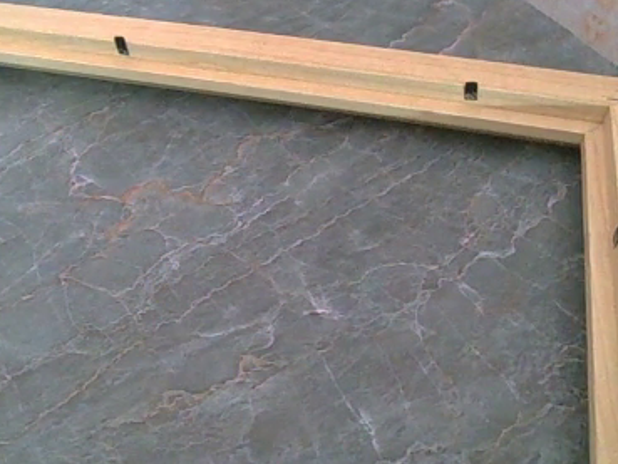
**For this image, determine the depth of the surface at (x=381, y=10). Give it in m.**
0.314 meters.

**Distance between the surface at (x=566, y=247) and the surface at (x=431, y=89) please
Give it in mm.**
73 millimeters.

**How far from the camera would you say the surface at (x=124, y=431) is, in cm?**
17.2 centimeters.

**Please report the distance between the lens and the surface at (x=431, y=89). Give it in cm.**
23.9 centimeters.

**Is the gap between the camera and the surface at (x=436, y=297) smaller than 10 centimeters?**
No.

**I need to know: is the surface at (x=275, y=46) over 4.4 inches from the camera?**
Yes.

